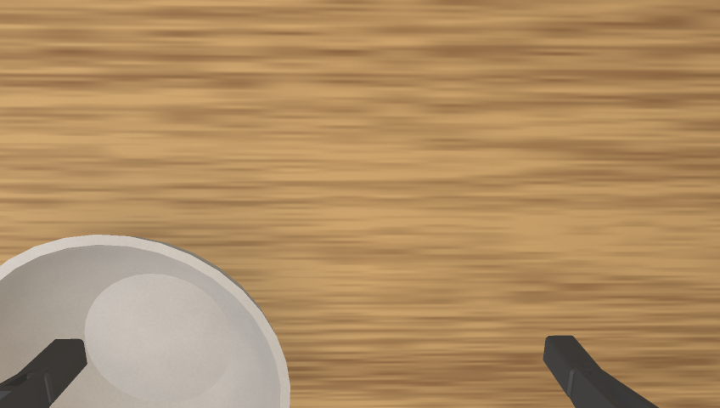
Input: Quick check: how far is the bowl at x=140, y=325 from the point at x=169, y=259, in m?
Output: roughly 0.034m
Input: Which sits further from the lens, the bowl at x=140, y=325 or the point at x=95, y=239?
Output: My answer is the bowl at x=140, y=325.
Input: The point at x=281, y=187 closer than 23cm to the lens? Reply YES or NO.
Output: YES
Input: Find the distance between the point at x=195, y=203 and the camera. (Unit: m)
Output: Roughly 0.163m.
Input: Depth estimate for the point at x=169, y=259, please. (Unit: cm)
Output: Around 15.5cm.
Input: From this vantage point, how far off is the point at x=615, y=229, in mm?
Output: Close to 170mm.
